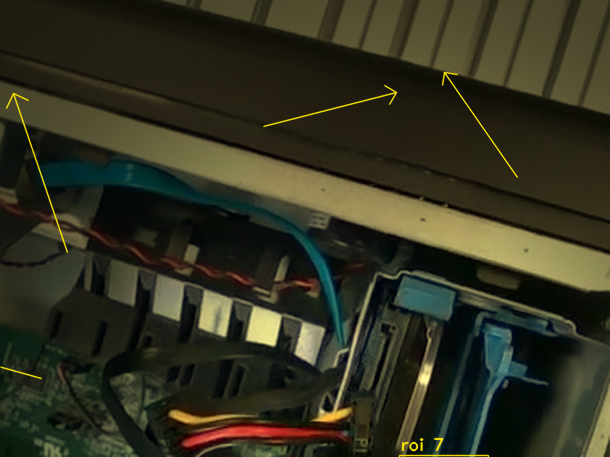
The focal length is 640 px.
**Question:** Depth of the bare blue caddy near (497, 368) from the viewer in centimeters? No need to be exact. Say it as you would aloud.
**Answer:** nineteen centimetres

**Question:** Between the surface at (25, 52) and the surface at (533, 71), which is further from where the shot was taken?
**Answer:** the surface at (533, 71)

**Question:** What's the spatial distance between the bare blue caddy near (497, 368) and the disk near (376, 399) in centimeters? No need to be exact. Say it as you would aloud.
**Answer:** four centimetres

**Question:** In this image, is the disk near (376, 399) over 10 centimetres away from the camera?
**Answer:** yes

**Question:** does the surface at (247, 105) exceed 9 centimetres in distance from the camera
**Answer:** yes

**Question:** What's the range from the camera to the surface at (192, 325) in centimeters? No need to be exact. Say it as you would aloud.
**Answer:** twenty-six centimetres

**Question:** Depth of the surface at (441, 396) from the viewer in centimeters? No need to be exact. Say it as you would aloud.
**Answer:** twenty-two centimetres

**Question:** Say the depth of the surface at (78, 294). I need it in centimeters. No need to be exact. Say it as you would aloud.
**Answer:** twenty-six centimetres

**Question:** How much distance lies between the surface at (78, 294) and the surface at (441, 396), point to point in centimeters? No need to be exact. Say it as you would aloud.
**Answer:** fifteen centimetres

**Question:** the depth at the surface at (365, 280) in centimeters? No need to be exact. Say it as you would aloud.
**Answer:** twenty-three centimetres

